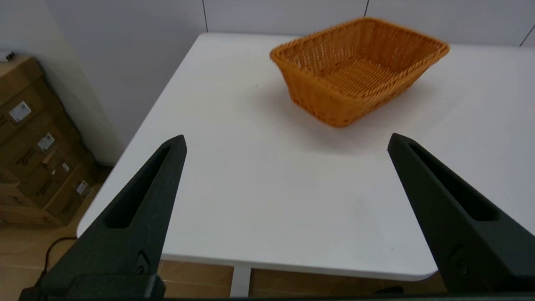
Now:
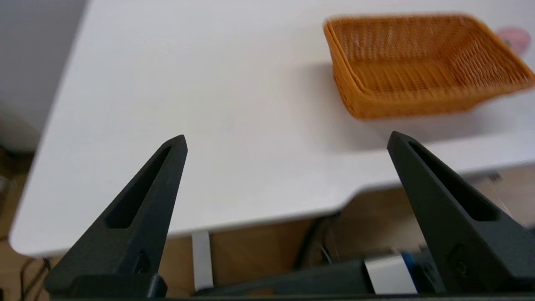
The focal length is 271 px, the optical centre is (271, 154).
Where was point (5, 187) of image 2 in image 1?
[84, 192]
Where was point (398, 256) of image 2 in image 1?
out of view
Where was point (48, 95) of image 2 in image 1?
[140, 116]
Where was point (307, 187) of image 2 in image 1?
[385, 241]
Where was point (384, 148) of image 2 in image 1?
hidden
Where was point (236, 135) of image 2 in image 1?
[309, 169]
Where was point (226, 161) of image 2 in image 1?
[295, 194]
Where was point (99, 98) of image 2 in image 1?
[185, 115]
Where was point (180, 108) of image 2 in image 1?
[256, 134]
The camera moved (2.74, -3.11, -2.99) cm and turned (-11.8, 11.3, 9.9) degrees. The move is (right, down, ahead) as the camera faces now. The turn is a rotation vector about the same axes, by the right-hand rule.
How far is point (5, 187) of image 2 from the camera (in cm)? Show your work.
In image 1: (84, 192)
Lens distortion: small
With the camera's turn undone = (84, 192) rotated by (11.8, -11.3, -9.9) degrees = (4, 179)
Shift in y = 179 - 187 = -8 px, too small to triangulate
Depth ≈ 103.7 cm
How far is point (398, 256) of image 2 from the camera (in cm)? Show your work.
In image 1: out of view, so can't triangulate
Depth ≈ 34.5 cm
